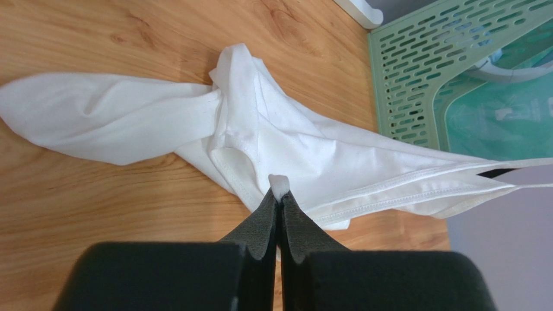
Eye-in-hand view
depth of the surface at 424,96
a) 43.3 centimetres b) 9.3 centimetres c) 20.0 centimetres
-> a) 43.3 centimetres
For the surface at 471,58 and the surface at 400,99, which is farther from the camera?
a) the surface at 471,58 b) the surface at 400,99
-> b) the surface at 400,99
Can you tell how much farther the camera is from the surface at 418,24 than from the surface at 71,176?
a) 30.9 centimetres b) 169.0 centimetres c) 95.9 centimetres d) 54.4 centimetres
-> a) 30.9 centimetres
What is the direct line distance between the surface at 418,24 and the surface at 448,259?
a) 325.7 centimetres b) 52.2 centimetres c) 176.9 centimetres d) 96.1 centimetres
-> b) 52.2 centimetres
